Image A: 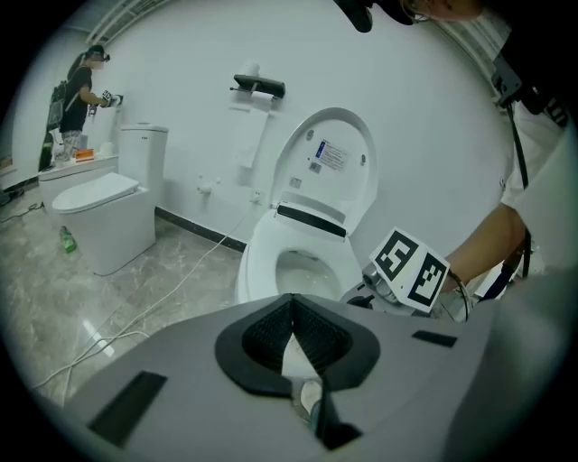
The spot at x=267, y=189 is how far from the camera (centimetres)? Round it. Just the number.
78

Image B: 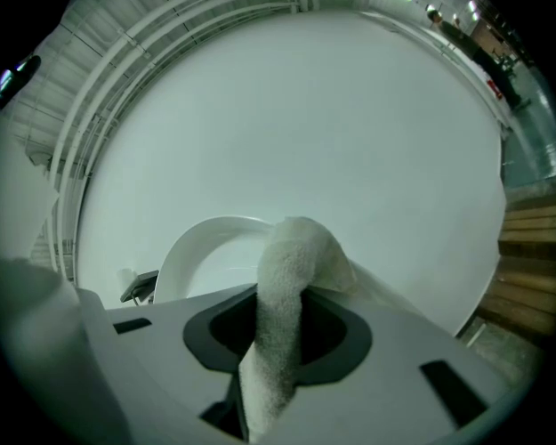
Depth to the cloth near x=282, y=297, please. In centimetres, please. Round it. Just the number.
8

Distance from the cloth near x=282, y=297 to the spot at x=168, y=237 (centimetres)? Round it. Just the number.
36

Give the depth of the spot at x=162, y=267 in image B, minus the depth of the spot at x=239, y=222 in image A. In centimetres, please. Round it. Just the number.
-71

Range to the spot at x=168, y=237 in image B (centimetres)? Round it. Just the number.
29

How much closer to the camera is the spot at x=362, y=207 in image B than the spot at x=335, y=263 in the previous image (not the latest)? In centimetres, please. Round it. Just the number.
23

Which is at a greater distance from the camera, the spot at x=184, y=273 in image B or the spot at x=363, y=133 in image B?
spot at x=363, y=133 in image B

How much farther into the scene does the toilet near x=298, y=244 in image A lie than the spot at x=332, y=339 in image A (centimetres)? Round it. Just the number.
40

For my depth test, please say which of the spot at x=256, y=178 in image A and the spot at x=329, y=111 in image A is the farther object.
spot at x=256, y=178 in image A

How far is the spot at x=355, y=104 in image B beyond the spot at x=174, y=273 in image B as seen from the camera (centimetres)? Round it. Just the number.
5

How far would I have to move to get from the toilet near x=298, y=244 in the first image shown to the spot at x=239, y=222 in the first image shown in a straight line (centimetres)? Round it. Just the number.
56

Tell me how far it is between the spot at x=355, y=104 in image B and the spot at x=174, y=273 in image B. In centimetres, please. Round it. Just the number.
53

